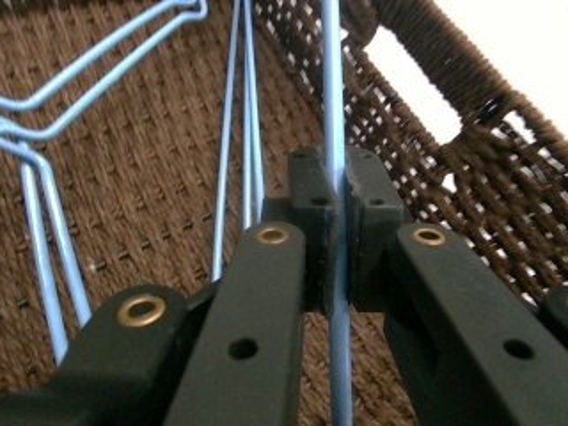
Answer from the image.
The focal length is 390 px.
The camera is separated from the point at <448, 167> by 211 mm.
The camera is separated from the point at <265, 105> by 267 mm.
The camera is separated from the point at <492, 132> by 187 mm.
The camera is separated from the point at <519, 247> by 193 mm.
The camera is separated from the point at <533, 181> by 180 mm.
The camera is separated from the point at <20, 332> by 170 mm.
